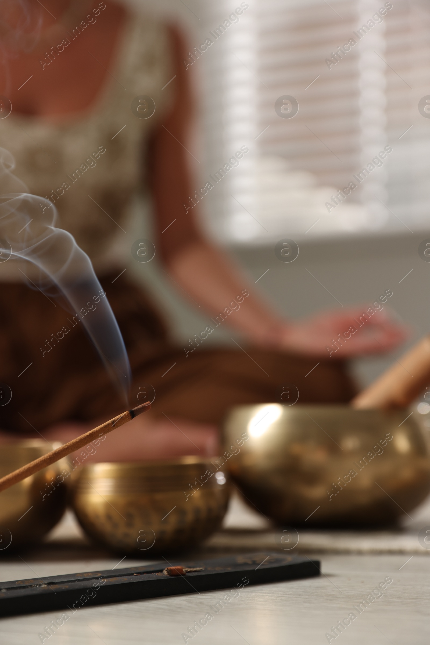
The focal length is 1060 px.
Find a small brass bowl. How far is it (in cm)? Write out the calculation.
Pixel: (150, 504)
Edge pixels: (73, 507), (227, 500)
Span in the image = sqrt((227 - 73)**2 + (507 - 500)**2) = 154 px
Physical span ~ 9.9 cm
Depth = focal length * physical span / span in the image = 1060 * 9.9 / 154 = 68.1 cm
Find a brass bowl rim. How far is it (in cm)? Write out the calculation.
Pixel: (319, 407)
Edge pixels: (231, 406), (408, 409)
Span in the image = sqrt((408 - 231)**2 + (409 - 406)**2) = 177 px
Physical span ~ 13.4 cm
Depth = focal length * physical span / span in the image = 1060 * 13.4 / 177 = 80.2 cm
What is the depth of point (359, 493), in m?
0.79
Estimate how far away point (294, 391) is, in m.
1.13
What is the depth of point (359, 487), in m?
0.78
